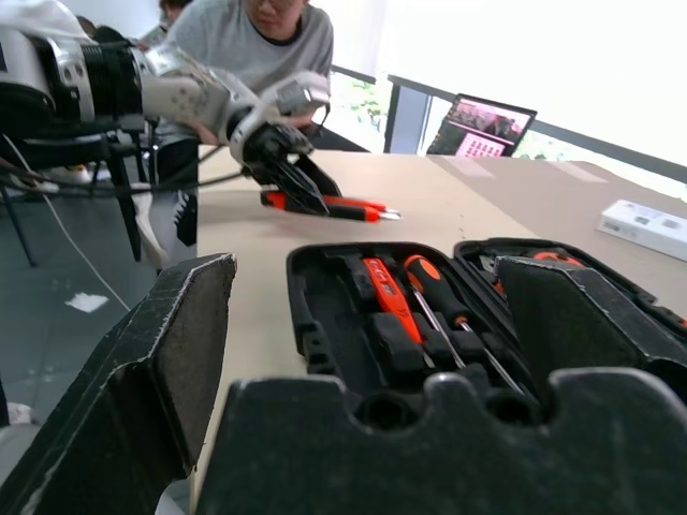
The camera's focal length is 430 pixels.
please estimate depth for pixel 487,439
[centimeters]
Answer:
4.4 centimeters
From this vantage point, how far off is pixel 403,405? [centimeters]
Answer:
5.0 centimeters
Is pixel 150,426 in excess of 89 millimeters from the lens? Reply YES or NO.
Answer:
NO
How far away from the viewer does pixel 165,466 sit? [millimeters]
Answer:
65 millimeters
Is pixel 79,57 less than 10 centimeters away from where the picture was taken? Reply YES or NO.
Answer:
NO
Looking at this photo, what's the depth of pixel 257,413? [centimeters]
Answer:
4.8 centimeters
